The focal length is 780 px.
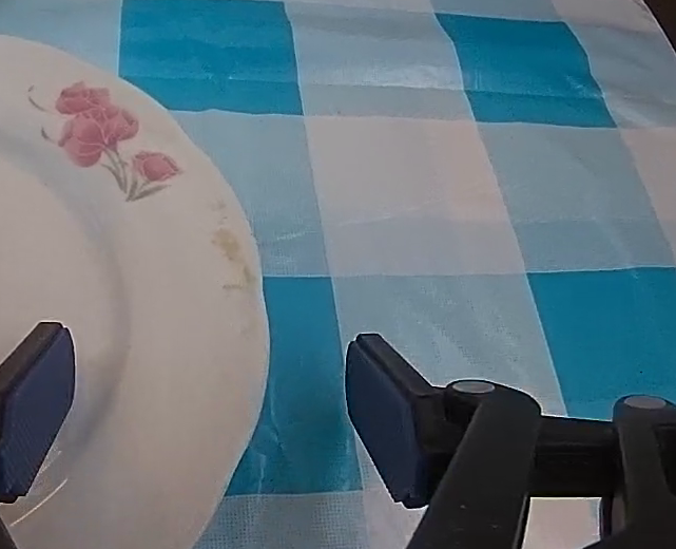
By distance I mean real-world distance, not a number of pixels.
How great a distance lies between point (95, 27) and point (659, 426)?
0.678 ft

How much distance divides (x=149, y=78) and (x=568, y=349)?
142 mm

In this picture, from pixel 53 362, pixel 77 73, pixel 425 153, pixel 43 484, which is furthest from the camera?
pixel 425 153

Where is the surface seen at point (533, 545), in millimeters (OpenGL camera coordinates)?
(43, -59, -161)

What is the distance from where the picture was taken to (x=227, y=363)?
0.163 m

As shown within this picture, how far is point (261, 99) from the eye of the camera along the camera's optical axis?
22.8 cm

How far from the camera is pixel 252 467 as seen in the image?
0.168 m

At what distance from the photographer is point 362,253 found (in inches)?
8.09

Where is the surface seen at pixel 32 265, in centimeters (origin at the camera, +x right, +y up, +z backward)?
(-7.0, 0.1, -17.1)

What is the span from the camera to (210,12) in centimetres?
24.6

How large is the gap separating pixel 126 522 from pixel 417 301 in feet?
0.307

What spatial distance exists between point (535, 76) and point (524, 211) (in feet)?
0.205

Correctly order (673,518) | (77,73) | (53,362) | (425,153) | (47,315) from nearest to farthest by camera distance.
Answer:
1. (673,518)
2. (53,362)
3. (47,315)
4. (77,73)
5. (425,153)

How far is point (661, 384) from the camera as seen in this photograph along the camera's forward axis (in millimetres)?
202

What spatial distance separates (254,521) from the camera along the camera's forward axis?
0.161m

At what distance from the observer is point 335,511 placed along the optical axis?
0.166 m

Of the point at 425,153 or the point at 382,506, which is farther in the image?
the point at 425,153

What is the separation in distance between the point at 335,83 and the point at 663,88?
0.431ft

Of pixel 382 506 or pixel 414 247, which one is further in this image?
pixel 414 247

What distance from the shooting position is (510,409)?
0.319 feet

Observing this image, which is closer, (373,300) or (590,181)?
(373,300)

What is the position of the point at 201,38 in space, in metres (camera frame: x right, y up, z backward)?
(-0.042, 0.074, -0.238)

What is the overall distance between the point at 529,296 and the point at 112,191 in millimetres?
112
